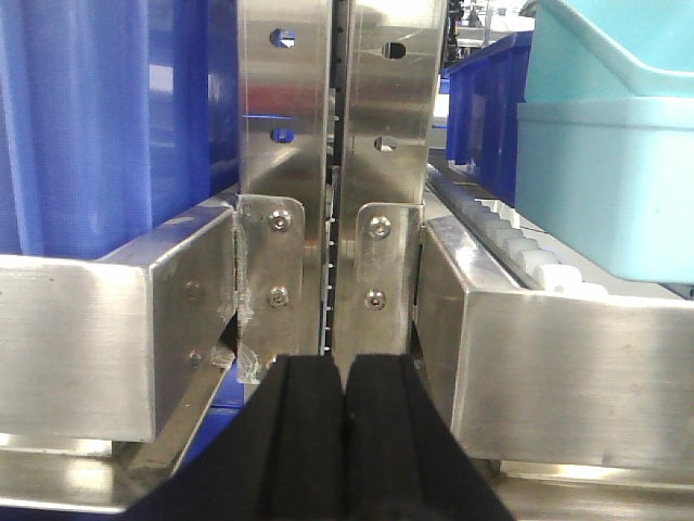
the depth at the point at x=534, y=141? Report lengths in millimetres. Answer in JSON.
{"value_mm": 431}
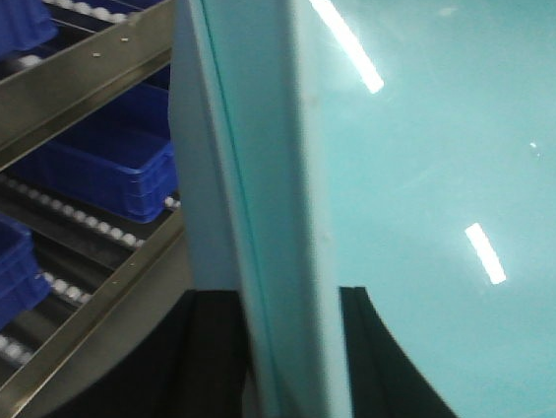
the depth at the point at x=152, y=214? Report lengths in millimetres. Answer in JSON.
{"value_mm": 1032}
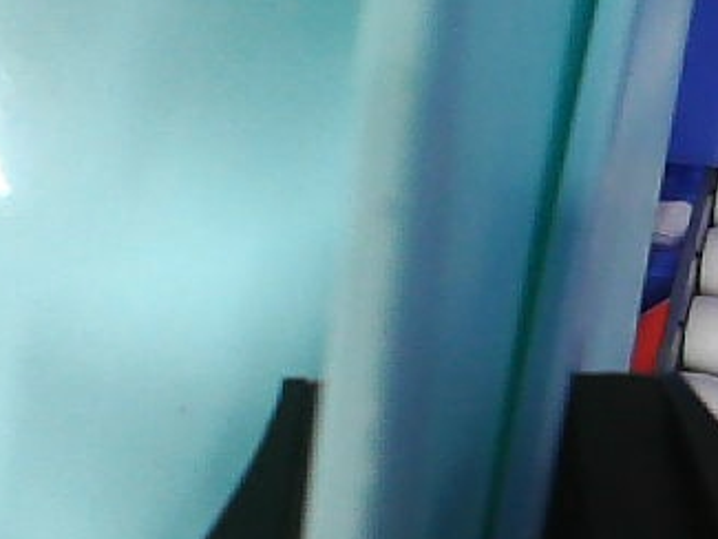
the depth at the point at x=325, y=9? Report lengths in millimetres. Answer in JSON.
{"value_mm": 225}
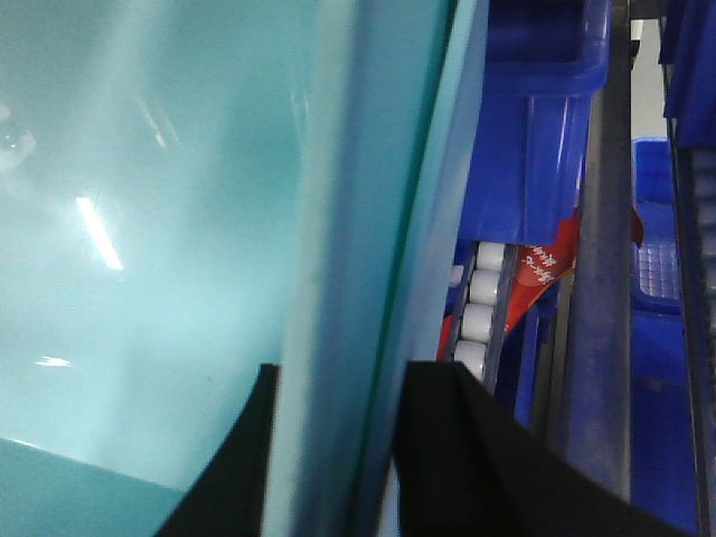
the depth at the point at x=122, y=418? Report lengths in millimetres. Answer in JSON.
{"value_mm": 215}
